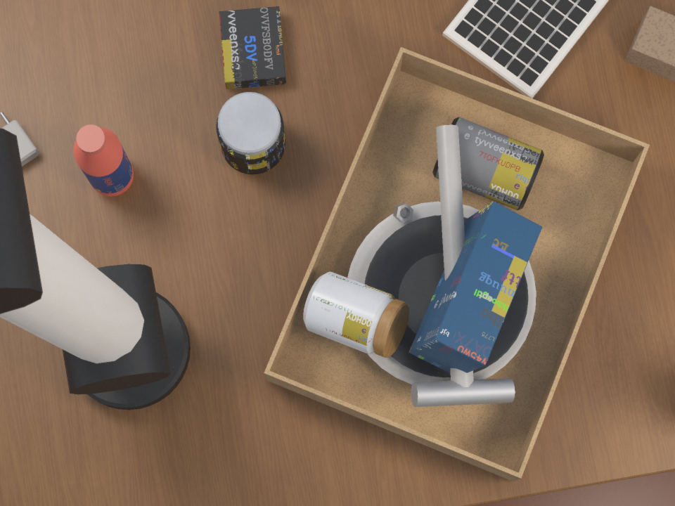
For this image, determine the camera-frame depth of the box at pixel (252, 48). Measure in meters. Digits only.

1.88

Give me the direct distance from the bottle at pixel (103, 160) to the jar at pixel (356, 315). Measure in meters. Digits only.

0.32

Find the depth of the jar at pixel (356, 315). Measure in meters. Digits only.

1.75

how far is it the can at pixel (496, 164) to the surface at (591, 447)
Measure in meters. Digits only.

0.34

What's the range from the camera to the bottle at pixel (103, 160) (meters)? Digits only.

1.75

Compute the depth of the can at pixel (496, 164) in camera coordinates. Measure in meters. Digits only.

1.81

